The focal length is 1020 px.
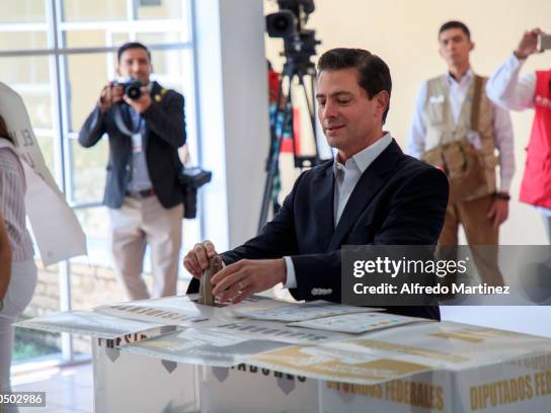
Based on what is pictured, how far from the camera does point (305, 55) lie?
5803 mm

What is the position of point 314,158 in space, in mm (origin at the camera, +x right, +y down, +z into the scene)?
(222, -274, 5811)

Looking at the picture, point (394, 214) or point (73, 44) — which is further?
point (73, 44)

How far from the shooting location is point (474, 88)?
5.85 metres

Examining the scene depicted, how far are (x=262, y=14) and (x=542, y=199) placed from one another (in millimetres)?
2070

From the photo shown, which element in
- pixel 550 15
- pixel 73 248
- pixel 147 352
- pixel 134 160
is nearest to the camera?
pixel 147 352

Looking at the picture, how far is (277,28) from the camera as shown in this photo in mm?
5863

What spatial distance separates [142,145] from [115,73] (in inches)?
33.4

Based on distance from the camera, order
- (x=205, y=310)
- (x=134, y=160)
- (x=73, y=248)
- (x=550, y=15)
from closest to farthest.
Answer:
(x=205, y=310), (x=73, y=248), (x=134, y=160), (x=550, y=15)

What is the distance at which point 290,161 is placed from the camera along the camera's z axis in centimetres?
851

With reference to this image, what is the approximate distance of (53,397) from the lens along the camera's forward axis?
4894 millimetres

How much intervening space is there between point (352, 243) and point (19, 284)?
132 cm

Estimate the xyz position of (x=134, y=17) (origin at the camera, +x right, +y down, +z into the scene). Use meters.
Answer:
(-0.85, -1.13, 6.13)

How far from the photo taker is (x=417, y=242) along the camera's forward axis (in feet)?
7.94

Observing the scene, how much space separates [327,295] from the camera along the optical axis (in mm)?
2421

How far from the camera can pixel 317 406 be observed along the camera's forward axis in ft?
6.34

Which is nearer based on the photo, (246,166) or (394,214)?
(394,214)

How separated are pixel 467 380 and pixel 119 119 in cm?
390

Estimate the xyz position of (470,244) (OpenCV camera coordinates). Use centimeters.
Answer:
(115, 22, 604)

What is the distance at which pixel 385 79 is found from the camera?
258 centimetres

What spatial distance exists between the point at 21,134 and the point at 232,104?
2682 millimetres

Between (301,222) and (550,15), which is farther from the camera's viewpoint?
(550,15)

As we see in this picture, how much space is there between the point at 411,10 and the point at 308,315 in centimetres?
566
